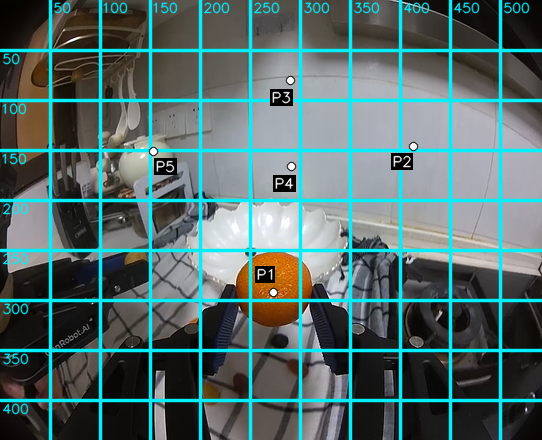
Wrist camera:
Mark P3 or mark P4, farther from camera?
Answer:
Mark P4.
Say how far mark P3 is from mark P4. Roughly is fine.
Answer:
20 centimetres.
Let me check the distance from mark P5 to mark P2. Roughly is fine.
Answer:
60 centimetres.
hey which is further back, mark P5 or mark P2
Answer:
Mark P5.
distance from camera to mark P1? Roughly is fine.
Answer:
10 centimetres.
